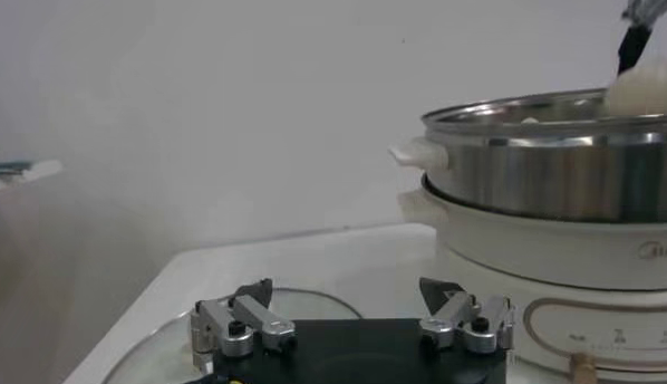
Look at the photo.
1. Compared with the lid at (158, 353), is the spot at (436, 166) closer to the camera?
yes
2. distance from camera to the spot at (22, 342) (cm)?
74.5 centimeters
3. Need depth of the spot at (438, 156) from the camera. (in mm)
343 millimeters
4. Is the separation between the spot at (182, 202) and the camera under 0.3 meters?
no
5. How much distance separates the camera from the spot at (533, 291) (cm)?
30.3 centimeters
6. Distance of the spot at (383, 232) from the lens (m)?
0.675 meters
